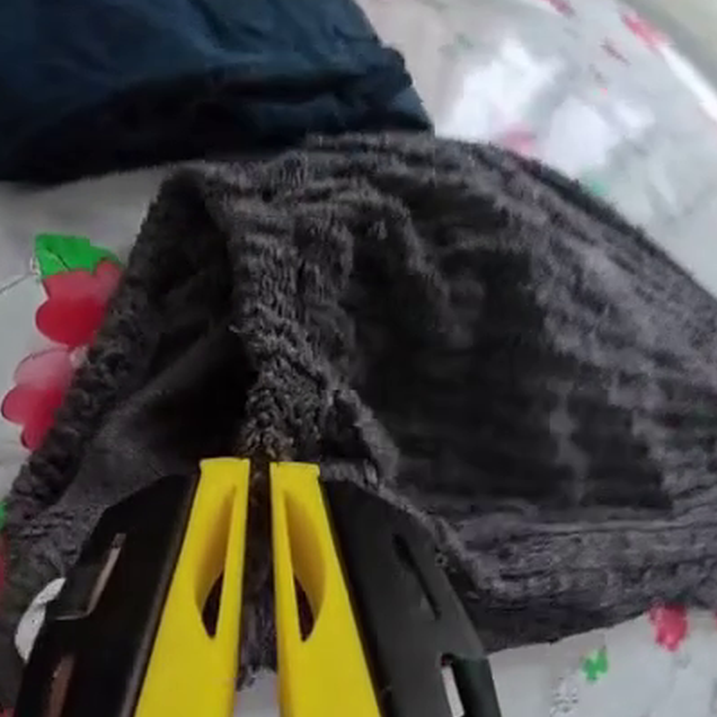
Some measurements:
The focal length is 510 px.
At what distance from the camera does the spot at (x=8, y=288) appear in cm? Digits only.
28
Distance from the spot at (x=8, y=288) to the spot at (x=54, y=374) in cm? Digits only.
7
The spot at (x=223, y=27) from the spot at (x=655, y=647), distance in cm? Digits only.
69
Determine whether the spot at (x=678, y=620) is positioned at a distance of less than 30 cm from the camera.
No
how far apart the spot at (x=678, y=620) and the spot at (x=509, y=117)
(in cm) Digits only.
65
